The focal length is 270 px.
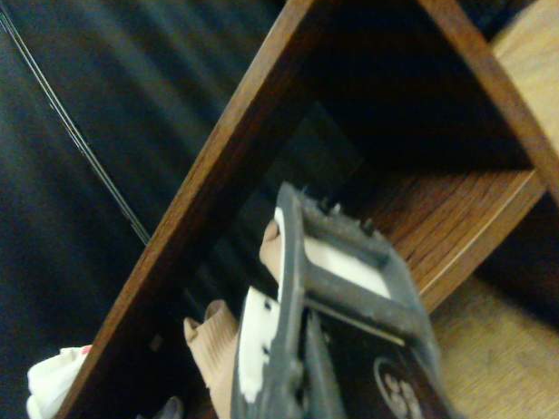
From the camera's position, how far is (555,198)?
125 millimetres

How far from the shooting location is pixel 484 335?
23.1cm

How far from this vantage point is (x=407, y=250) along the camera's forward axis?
0.175 meters

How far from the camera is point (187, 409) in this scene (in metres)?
0.298

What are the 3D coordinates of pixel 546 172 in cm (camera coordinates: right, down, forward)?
(11.5, -1.6, 12.2)

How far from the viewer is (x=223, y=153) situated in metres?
0.153

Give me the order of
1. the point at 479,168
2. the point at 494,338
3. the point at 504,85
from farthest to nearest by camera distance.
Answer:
the point at 494,338
the point at 479,168
the point at 504,85

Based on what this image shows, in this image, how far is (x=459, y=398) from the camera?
8.55 inches

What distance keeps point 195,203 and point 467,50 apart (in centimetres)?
15.7

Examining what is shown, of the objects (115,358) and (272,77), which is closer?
(272,77)

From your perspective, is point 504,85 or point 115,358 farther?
point 115,358

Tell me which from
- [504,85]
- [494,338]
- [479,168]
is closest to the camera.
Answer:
[504,85]

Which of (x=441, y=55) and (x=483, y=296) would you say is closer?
(x=441, y=55)

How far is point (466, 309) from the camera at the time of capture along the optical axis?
0.253 metres

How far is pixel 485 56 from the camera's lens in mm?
110

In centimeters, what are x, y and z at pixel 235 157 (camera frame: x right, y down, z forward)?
(-3.1, -3.4, 17.0)

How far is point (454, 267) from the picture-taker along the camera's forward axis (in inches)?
5.38

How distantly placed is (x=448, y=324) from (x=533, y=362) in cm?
6.4

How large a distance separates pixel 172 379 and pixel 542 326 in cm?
38.2

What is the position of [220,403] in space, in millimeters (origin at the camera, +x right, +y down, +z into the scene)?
(-40, 128, 182)

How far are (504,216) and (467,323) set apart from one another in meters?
0.158

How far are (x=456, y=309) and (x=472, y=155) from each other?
0.164m

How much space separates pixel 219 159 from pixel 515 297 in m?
0.256
